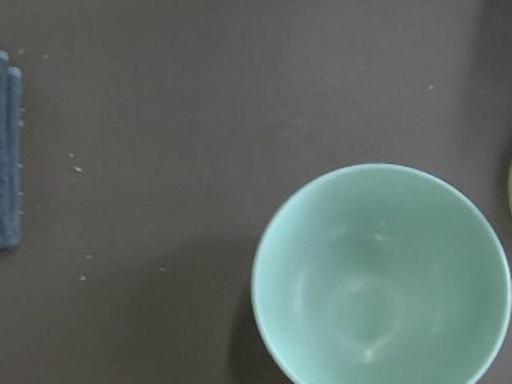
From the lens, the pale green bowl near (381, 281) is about 388 mm away.
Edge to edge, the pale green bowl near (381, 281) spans 132 mm.
